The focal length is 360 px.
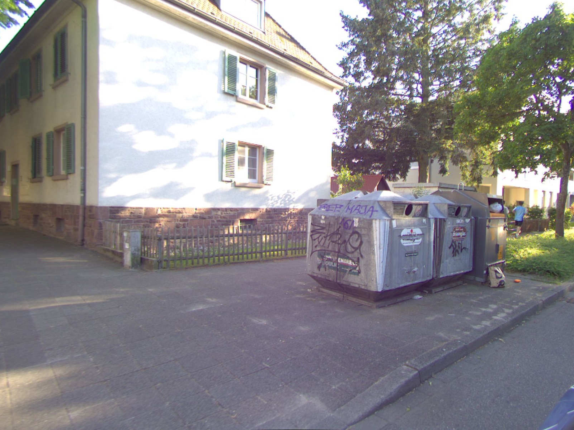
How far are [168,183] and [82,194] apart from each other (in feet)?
7.11

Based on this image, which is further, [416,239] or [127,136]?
[127,136]

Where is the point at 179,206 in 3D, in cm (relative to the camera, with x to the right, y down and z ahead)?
(-316, -24, 1062)

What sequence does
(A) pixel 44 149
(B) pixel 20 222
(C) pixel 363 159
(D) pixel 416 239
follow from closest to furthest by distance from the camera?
(D) pixel 416 239, (A) pixel 44 149, (B) pixel 20 222, (C) pixel 363 159

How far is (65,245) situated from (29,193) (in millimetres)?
5397

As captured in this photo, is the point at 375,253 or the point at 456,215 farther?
the point at 456,215

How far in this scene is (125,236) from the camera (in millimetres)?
7220

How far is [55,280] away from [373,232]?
512 cm

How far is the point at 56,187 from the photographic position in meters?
11.2

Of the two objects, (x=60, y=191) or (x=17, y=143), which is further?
(x=17, y=143)

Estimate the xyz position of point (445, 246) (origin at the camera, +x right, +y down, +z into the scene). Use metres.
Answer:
(2.65, 0.50, 5.88)

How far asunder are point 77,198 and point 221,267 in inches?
210

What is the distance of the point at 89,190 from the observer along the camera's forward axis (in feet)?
30.9

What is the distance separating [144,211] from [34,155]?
630 centimetres

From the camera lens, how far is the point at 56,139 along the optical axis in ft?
37.0

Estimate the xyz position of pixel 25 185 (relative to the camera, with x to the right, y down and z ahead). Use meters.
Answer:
(-9.83, -1.08, 13.66)

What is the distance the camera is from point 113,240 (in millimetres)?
8567

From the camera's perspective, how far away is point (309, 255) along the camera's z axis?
5.90 m

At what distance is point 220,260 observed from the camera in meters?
8.41

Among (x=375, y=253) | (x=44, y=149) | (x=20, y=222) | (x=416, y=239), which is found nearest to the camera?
(x=375, y=253)

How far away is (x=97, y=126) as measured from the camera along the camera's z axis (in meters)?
8.98

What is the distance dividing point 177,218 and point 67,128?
3.88 m

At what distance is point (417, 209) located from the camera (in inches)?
212
